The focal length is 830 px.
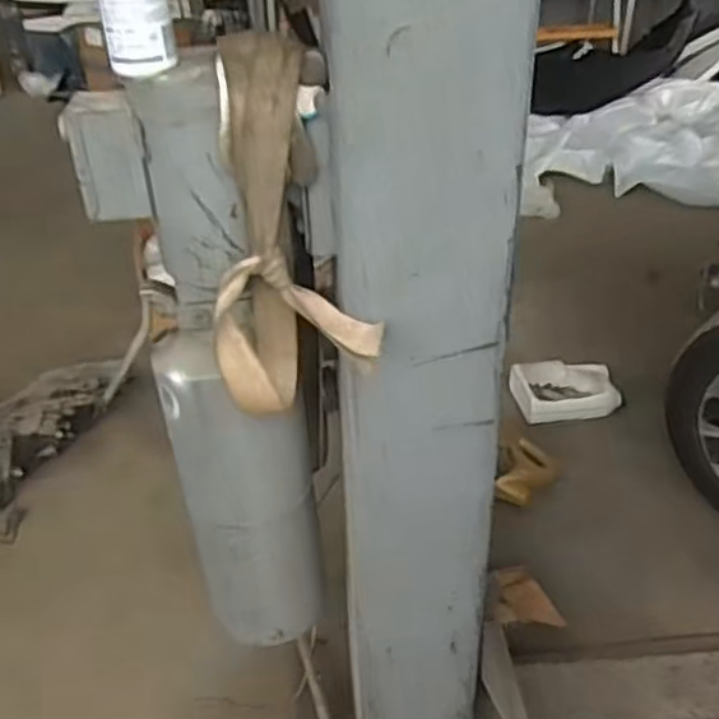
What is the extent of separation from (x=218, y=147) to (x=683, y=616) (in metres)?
1.556

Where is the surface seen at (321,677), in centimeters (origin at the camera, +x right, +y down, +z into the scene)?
(-6.8, 57.7, 147.9)

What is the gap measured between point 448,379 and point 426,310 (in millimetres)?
92

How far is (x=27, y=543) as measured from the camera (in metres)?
2.098

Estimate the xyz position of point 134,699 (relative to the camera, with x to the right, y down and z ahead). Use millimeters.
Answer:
(-451, 681, 1640)

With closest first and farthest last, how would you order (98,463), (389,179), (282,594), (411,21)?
(411,21), (389,179), (282,594), (98,463)

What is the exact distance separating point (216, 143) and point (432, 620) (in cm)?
70.6

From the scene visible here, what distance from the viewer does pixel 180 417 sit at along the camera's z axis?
987mm

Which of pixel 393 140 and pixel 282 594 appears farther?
pixel 282 594

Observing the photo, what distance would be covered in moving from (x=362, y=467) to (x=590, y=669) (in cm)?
108.9

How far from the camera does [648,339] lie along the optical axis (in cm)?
260.8

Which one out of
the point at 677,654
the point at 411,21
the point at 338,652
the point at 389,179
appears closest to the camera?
the point at 411,21

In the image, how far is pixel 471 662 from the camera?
3.961 ft

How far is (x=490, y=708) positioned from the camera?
4.265 feet

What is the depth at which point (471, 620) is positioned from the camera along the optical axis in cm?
115.4

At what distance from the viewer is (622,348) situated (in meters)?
2.627

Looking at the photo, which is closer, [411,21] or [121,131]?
[411,21]

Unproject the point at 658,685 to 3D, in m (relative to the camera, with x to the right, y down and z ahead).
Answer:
(0.633, 0.690, 1.713)

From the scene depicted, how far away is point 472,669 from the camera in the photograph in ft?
4.078

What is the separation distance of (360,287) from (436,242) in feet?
0.296

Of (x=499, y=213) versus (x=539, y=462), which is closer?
(x=499, y=213)

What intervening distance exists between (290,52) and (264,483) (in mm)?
508

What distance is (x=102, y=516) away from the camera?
2289mm
